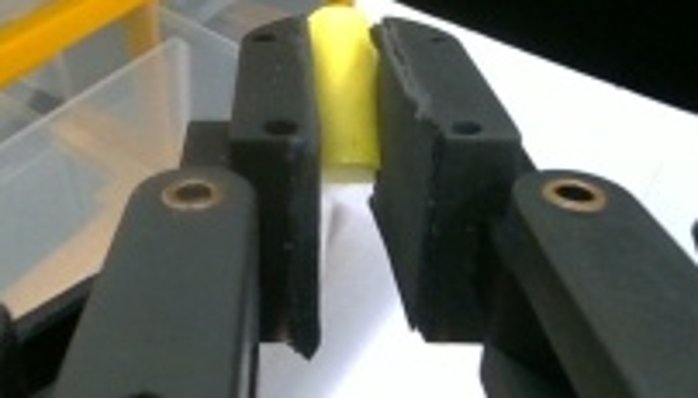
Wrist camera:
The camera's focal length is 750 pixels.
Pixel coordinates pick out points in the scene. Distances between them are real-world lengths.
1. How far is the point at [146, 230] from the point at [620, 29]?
120.3 cm
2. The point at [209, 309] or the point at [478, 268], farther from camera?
The point at [478, 268]
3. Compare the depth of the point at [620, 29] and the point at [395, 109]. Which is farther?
The point at [620, 29]
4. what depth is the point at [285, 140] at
8.5 cm
